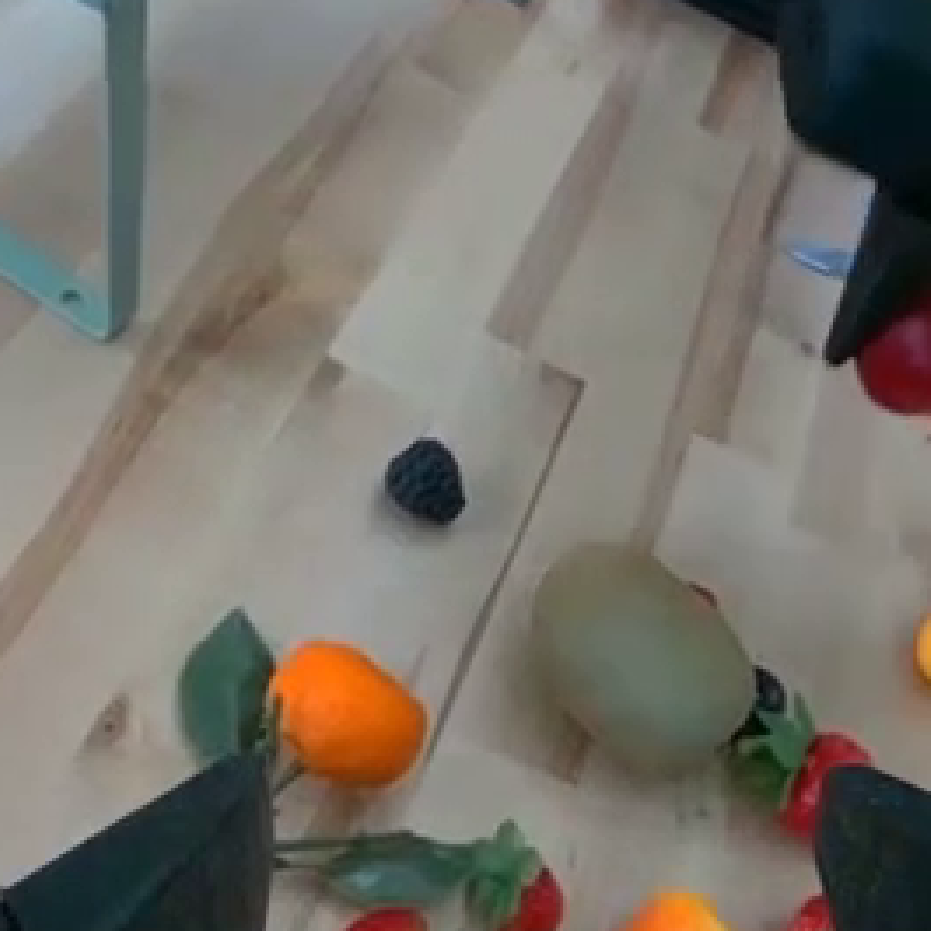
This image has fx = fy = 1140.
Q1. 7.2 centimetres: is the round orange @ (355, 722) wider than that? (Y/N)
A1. N

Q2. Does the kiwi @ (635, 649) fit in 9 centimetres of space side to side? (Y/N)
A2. Y

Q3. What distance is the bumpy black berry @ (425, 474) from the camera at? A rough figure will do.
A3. about 36 centimetres

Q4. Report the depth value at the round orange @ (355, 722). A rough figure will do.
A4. about 29 centimetres

